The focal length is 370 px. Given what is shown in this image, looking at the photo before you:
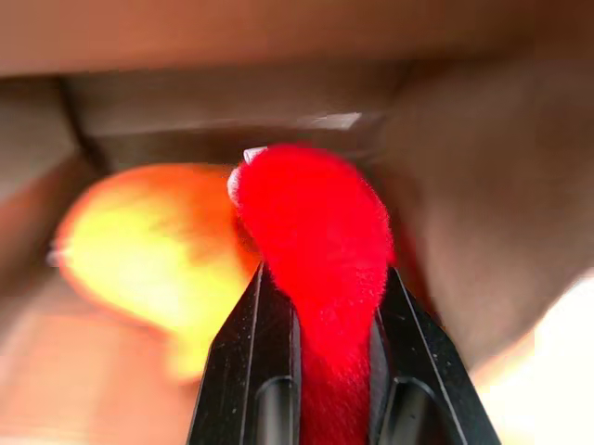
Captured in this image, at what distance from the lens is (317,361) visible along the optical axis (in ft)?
0.213

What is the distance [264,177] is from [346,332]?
0.122ft

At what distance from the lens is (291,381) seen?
57mm

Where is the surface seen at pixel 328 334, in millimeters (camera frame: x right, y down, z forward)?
(6, 20, 65)

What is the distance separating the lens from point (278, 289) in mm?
70

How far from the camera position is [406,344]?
2.47 inches

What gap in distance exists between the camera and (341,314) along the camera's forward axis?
0.066m

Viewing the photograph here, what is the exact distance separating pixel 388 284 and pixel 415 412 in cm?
2.3

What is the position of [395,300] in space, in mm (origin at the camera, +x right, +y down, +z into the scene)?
(20, 15, 69)

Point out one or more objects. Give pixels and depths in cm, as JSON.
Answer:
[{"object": "red plush toy", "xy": [312, 241], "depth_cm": 7.1}]

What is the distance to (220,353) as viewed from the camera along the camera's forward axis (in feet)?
0.203

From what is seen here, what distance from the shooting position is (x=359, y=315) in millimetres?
66

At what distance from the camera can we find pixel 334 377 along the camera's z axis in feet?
0.212
